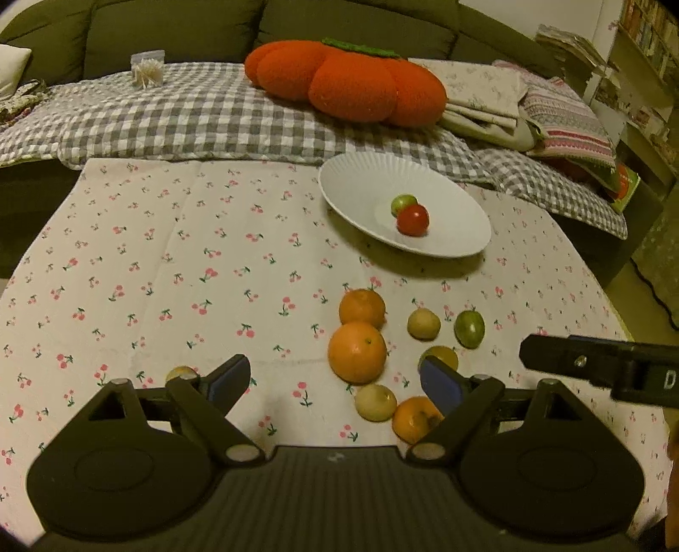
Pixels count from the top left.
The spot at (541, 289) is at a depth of 35cm.
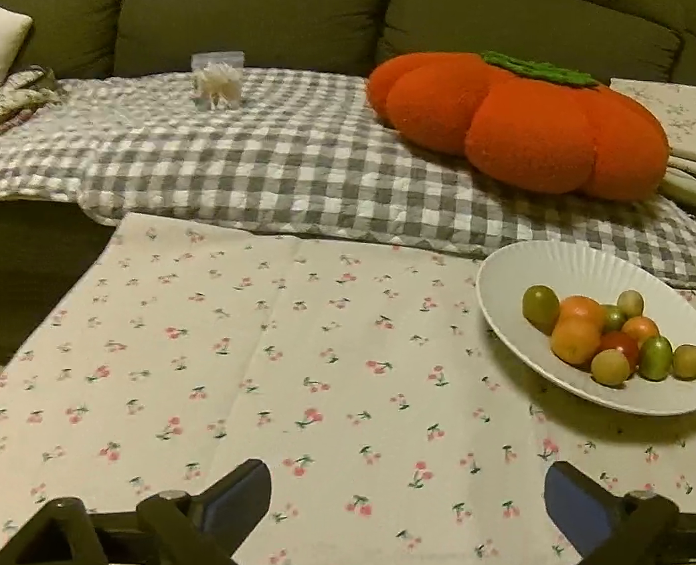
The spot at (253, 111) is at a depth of 60cm.
